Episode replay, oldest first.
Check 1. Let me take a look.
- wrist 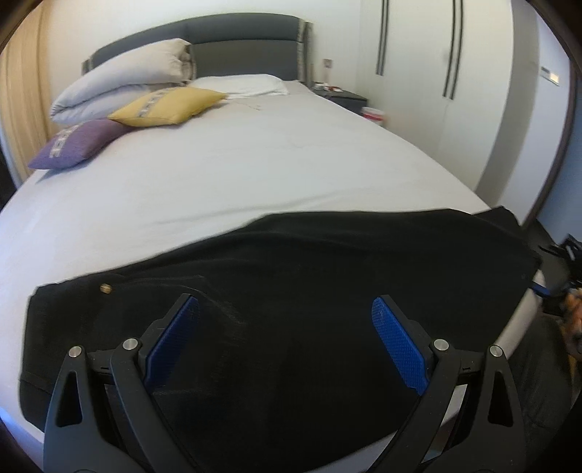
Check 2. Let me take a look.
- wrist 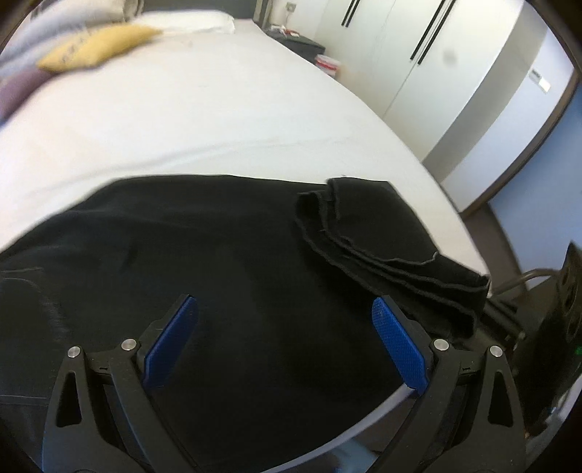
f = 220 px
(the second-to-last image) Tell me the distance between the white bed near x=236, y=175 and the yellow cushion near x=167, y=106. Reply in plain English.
Roughly 52.9 cm in a straight line.
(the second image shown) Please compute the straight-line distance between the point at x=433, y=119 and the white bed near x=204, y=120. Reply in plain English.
Roughly 109.5 cm in a straight line.
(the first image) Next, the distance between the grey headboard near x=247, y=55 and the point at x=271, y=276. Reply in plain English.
Just about 171.4 cm.
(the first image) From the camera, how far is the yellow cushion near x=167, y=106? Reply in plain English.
The depth is 63.4 cm.
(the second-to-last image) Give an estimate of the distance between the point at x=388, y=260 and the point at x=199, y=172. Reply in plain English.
Best guess: 39.1 cm.
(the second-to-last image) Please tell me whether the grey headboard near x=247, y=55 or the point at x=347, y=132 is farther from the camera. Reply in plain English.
The more distant is the grey headboard near x=247, y=55.
